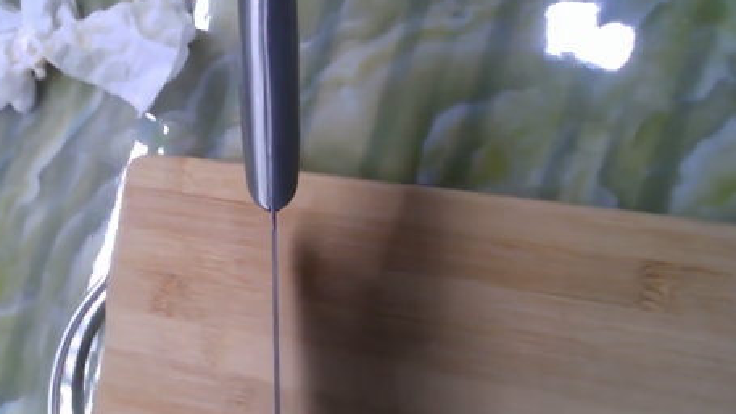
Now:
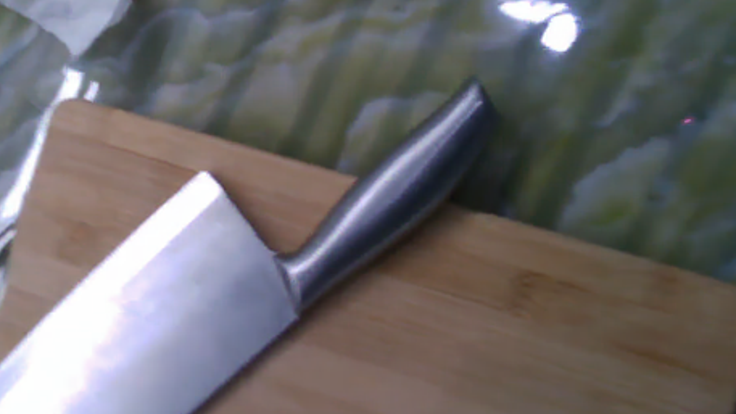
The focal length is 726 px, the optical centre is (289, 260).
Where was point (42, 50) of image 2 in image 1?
[110, 113]
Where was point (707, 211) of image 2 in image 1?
out of view
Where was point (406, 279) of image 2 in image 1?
[509, 288]
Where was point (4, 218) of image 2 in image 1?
[94, 280]
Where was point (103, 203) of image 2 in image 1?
[188, 253]
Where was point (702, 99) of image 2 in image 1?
out of view
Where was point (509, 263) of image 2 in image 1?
[619, 256]
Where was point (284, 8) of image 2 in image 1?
[339, 34]
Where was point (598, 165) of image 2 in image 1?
[700, 139]
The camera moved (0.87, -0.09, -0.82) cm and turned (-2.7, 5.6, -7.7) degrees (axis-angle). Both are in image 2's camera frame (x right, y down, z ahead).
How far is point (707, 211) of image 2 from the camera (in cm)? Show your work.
Same point in image 1: out of view, so can't triangulate
Depth: about 31.8 cm
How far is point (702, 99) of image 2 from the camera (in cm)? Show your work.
Same point in image 1: out of view, so can't triangulate
Depth: about 31.9 cm
